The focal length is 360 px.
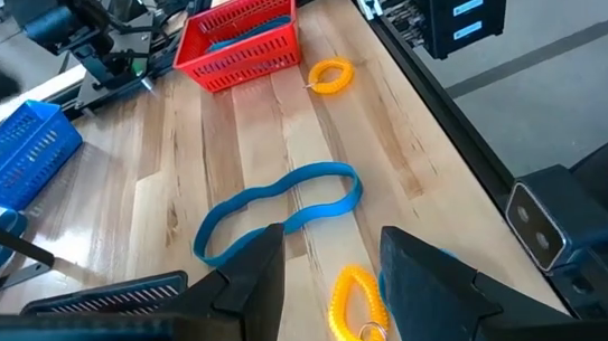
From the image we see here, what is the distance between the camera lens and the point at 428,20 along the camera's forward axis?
56.6 centimetres

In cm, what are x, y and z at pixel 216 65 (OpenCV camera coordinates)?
(-10.2, -12.2, 42.5)

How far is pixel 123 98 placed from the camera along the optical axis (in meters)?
0.55

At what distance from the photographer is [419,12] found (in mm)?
567

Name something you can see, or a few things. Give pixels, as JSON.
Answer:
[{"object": "yellow coil ring", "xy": [329, 75]}, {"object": "orange coil ring", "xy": [358, 308]}, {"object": "red basket", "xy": [237, 38]}]

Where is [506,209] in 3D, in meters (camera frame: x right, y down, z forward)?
(0.128, 0.025, 0.229)

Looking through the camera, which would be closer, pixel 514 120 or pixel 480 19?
pixel 480 19

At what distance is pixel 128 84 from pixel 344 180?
38.8cm

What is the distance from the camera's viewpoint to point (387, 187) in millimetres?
292

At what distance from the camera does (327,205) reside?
0.29 m

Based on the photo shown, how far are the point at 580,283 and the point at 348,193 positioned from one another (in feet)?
0.51

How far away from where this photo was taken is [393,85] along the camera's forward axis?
359 mm

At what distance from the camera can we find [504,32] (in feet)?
4.88

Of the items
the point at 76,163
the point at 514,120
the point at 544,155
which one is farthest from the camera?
the point at 514,120

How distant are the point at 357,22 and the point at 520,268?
1.095 feet

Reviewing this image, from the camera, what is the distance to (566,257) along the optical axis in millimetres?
187

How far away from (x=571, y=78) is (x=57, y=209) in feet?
4.95

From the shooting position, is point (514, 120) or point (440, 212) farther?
point (514, 120)
